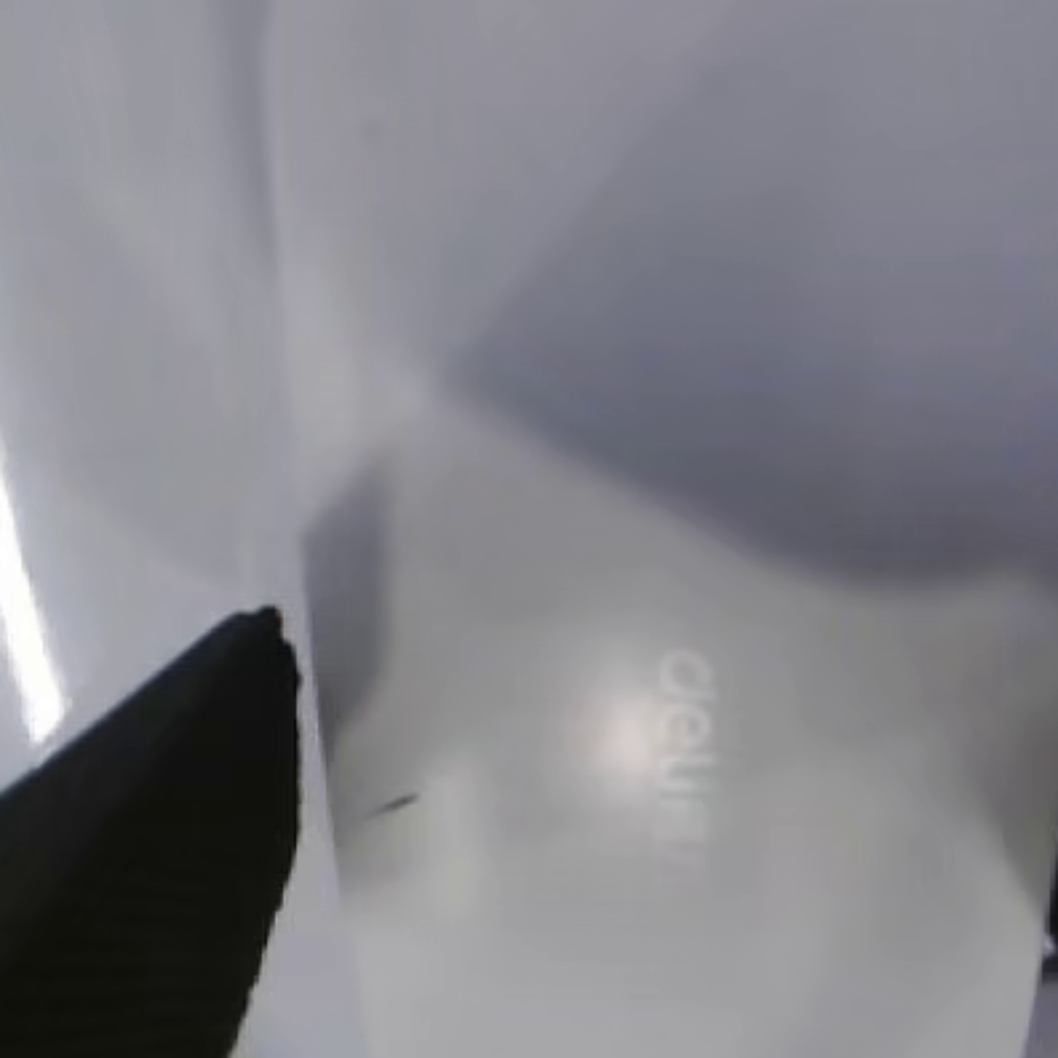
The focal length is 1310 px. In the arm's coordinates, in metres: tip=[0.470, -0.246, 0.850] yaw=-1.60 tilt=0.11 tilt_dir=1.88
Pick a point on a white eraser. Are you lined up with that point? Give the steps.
White eraser: at (701, 487)
Going straight down, the gripper lands at: (653, 688)
Error right in the picture ≈ 0.005 m
Error up in the picture ≈ 0.028 m
Picture right, in the arm's axes = (cos(yaw), sin(yaw)) = (cos(-1.60), sin(-1.60)) = (-0.029, -1.000)
Picture up, in the arm's axes = (-sin(yaw), cos(yaw)) = (1.000, -0.029)
Move = error right * picture right + error up * picture up = 0.005 * (-0.029, -1.000) + 0.028 * (1.000, -0.029) = (0.028, -0.006) m
Target = tip + move = (0.470, -0.246) + (0.028, -0.006) = (0.498, -0.252) m
Length of the move = sqrt(0.028^2 + (-0.006)^2) = 0.029 m
Lined up (within 0.02 m)? 0.029 >= 0.02, so no
